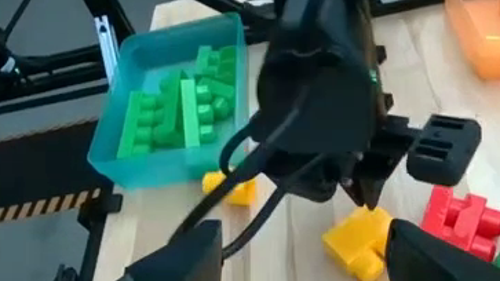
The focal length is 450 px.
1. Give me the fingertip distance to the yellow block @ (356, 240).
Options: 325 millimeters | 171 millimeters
325 millimeters
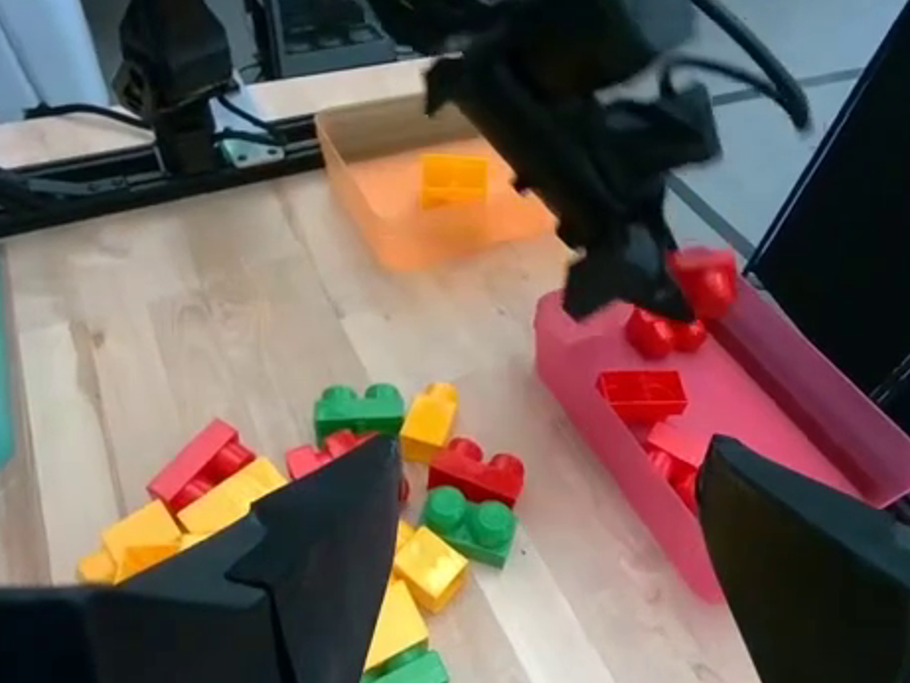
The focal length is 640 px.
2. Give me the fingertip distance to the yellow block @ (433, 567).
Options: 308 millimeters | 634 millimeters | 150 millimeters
308 millimeters
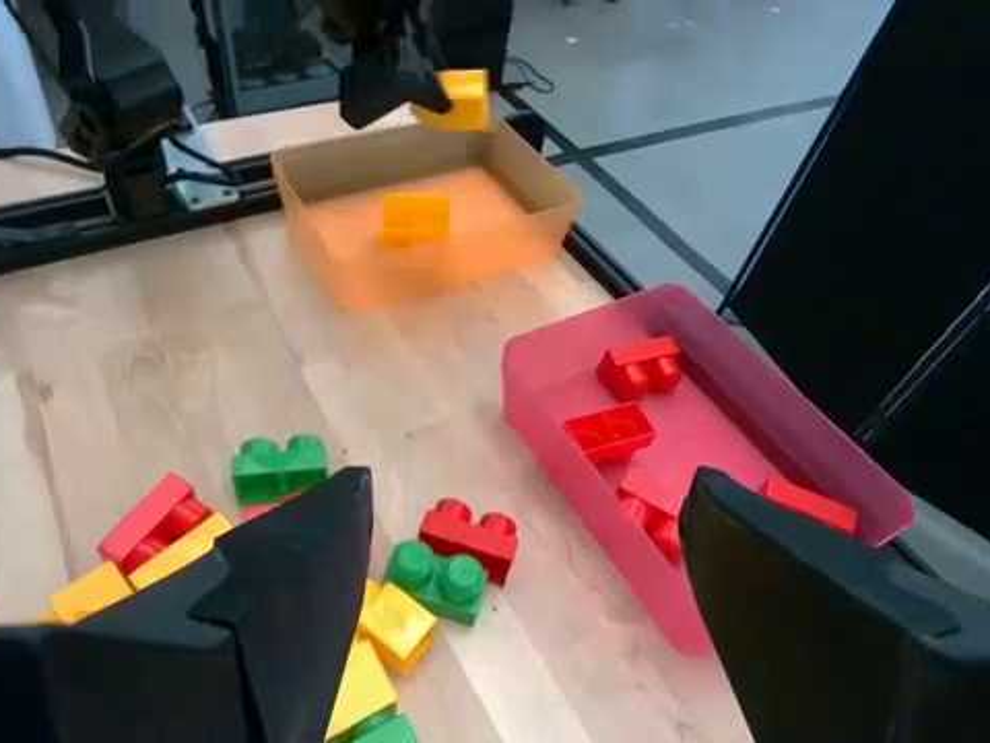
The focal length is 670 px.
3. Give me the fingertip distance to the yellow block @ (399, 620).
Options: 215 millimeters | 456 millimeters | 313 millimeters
313 millimeters
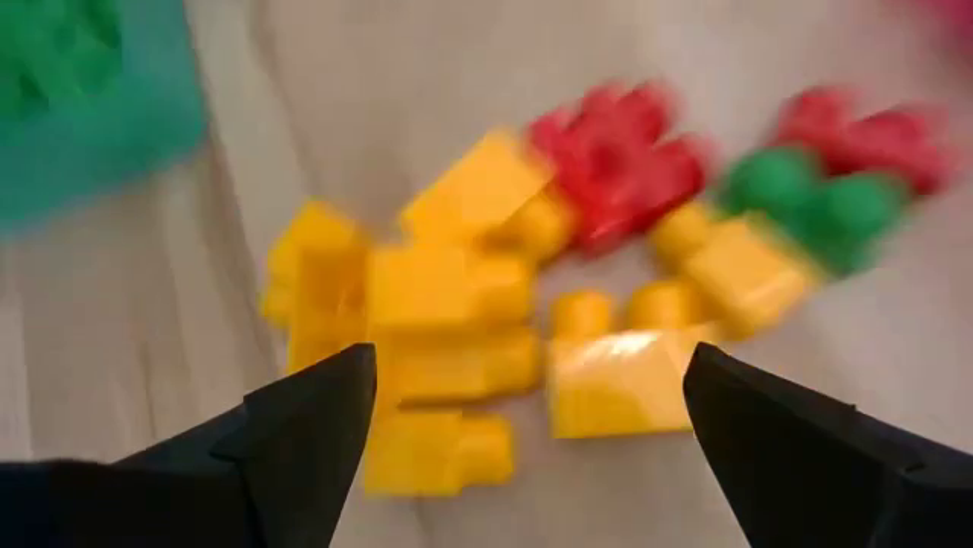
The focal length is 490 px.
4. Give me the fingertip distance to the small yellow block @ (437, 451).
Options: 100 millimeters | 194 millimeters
100 millimeters
